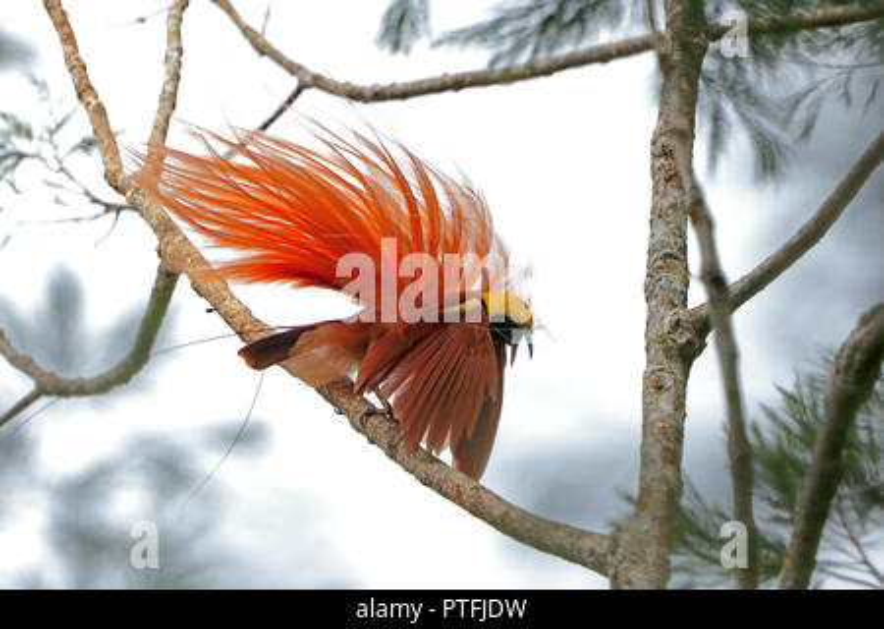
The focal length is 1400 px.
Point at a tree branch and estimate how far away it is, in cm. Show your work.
Position in the image: (725, 366)
Opposite edges: (682, 146), (757, 586)
Apparent span = √((757 − 682)² + (586 − 146)²) = 446 px
True span ≈ 50.0 cm
Depth = focal length × true span / apparent span = 1400 × 50.0 / 446 = 157.0 cm
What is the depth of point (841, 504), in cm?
162.7
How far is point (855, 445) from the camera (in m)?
1.575
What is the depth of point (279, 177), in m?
2.277
